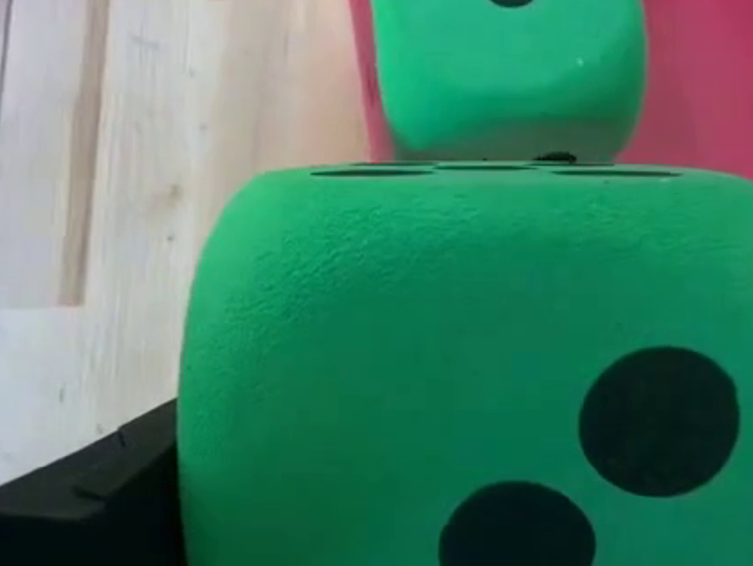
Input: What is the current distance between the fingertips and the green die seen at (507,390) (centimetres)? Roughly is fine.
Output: about 5 centimetres
